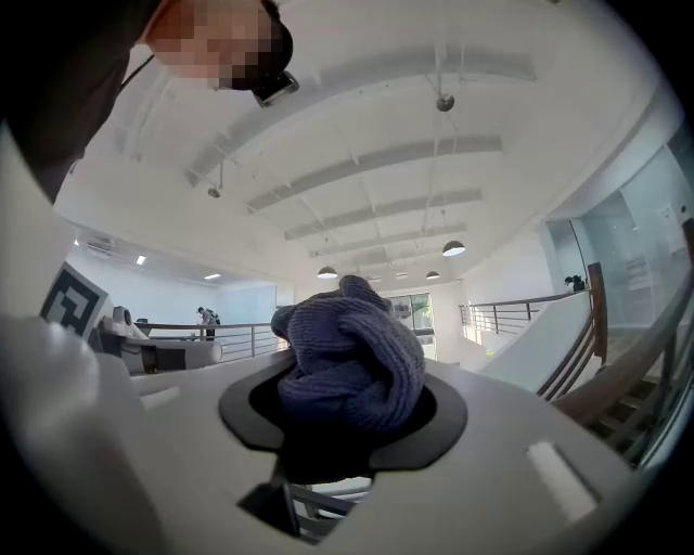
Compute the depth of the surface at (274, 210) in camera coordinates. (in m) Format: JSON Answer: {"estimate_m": 2.863}
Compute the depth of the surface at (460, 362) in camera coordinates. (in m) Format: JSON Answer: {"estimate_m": 4.278}
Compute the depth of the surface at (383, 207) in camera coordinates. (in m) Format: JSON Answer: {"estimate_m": 2.934}
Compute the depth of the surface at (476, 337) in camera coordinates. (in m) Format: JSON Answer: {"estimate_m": 3.405}
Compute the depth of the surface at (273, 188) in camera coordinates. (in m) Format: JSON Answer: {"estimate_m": 2.318}
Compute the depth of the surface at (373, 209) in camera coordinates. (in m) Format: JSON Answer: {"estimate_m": 2.951}
